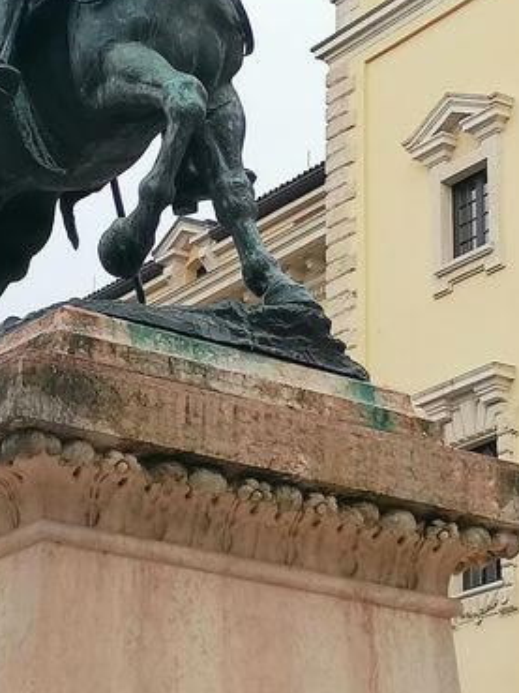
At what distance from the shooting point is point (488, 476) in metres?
6.49

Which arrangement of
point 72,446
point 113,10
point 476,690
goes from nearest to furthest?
point 72,446
point 113,10
point 476,690

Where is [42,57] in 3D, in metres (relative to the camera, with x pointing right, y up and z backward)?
(-0.70, 0.93, -7.18)

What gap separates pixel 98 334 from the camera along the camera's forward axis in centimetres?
597

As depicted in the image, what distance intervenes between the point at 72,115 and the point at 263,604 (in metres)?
1.89

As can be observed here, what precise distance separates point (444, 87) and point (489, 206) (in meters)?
2.43

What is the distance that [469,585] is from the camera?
29683 mm

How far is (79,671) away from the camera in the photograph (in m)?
5.61

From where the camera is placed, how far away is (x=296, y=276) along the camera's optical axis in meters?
35.8

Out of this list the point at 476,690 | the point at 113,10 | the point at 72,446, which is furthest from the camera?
the point at 476,690

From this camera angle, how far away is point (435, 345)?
3092cm

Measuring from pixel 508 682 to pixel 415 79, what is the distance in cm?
928

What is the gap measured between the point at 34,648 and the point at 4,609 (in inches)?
7.2

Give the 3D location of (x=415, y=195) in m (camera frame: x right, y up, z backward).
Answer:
(2.22, 2.15, -32.25)

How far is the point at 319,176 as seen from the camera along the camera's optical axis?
3567cm

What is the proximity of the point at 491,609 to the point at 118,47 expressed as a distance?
2273cm

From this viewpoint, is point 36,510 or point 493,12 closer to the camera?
point 36,510

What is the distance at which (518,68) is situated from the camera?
3096cm

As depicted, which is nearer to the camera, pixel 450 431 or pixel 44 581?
pixel 44 581

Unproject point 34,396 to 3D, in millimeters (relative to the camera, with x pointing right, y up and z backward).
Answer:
(-555, -123, -5559)

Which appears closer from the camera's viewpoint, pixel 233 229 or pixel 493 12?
pixel 233 229

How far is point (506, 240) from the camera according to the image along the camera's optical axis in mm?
30257

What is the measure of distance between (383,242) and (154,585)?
88.3 ft
